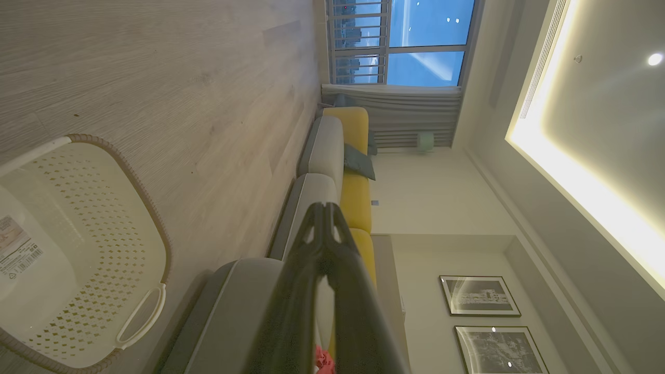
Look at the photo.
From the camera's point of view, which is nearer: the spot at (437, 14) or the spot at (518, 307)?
the spot at (518, 307)
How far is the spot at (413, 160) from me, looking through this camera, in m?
4.03 m
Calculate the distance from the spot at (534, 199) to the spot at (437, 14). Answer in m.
2.74 m
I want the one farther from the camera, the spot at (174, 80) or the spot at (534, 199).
the spot at (534, 199)
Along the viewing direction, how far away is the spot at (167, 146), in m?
0.69 m
